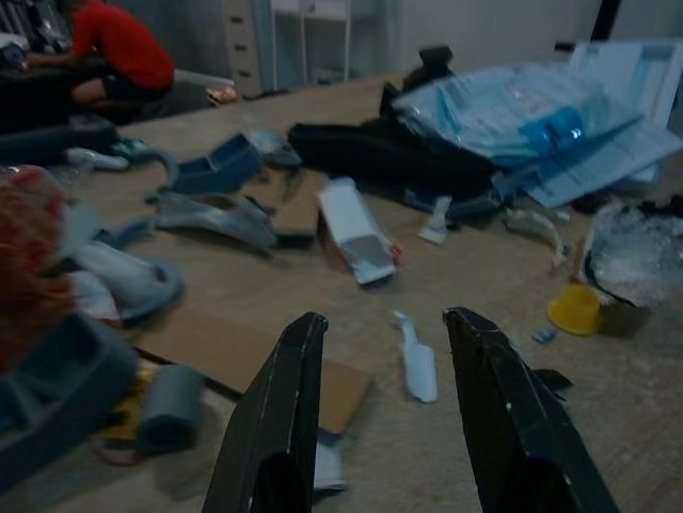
How much more depth does the white packet at x=356, y=230 have than the small white tube at x=415, y=370?
[1] 0.08 m
[2] 0.15 m
[3] 0.26 m
Answer:
1
At what distance from the camera does the yellow cap at x=574, y=309 appear?
[1] 0.19 m
[2] 0.28 m
Answer:
2
Work out how far the spot at pixel x=419, y=292 is from the camera's viewpoint.
[1] 0.32 m
[2] 0.68 m
Answer:
1
The spot at pixel x=489, y=426 and the spot at pixel x=446, y=286: which is further from the camera?
[1] the spot at pixel x=489, y=426
[2] the spot at pixel x=446, y=286
Answer:
2
Range to the spot at pixel x=597, y=341?
[1] 0.70 m
[2] 0.17 m
[3] 0.44 m
[4] 0.27 m
Answer:
4
